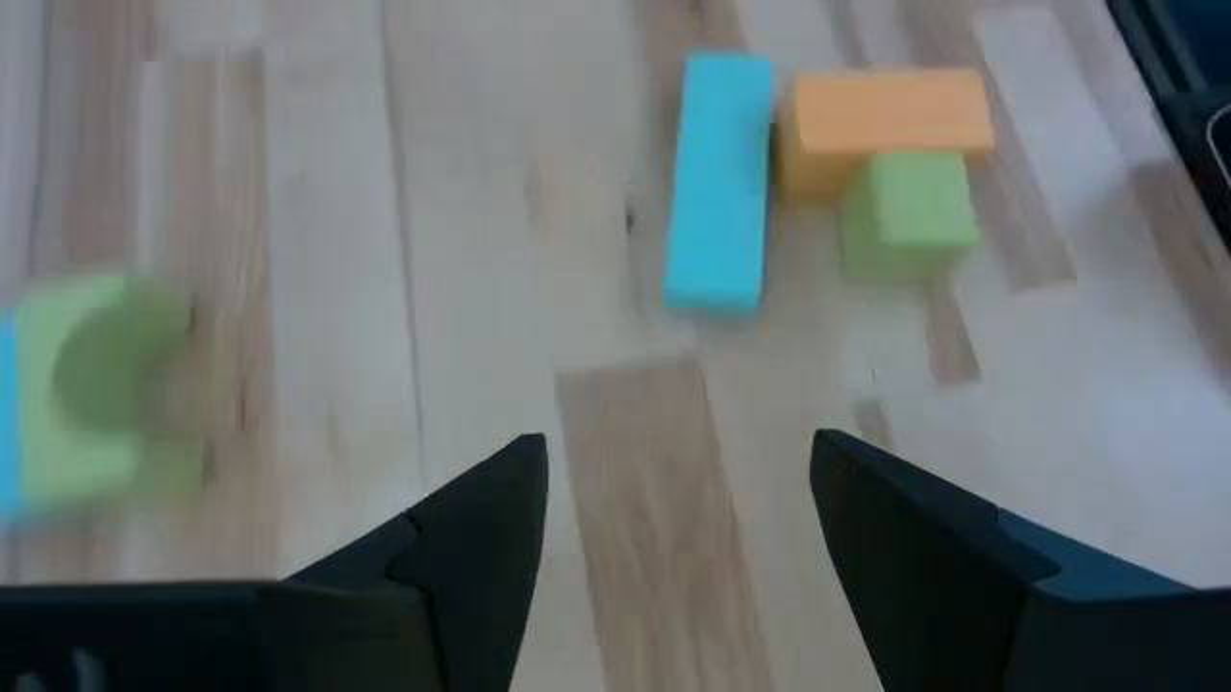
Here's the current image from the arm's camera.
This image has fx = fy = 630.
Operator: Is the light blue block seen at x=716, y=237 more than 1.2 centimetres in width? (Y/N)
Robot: Y
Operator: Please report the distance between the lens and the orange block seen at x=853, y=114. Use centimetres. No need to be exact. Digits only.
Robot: 19
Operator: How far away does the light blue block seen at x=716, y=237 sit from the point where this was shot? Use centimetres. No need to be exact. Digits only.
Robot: 19
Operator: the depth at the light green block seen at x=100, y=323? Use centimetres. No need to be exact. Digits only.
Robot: 17
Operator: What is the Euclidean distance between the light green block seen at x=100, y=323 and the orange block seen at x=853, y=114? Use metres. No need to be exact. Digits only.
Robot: 0.23
